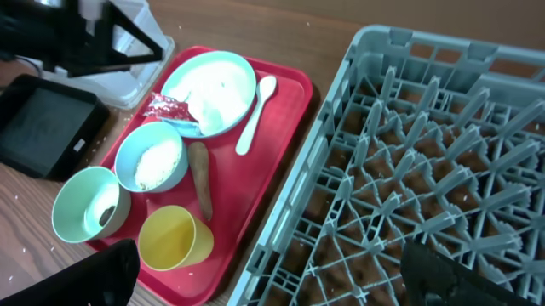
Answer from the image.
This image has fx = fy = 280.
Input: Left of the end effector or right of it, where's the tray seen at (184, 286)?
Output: left
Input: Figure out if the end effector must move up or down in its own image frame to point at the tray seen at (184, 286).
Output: down
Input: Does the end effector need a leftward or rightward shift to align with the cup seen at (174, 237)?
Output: left
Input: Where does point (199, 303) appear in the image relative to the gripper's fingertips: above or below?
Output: below
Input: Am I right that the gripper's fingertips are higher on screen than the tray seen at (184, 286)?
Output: yes
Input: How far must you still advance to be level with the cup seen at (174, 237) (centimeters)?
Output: ~23.1 cm
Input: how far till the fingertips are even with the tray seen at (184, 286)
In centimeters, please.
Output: ~19.9 cm
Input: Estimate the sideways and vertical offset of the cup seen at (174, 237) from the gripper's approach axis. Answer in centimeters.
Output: 13.5 cm to the left; 20.0 cm down
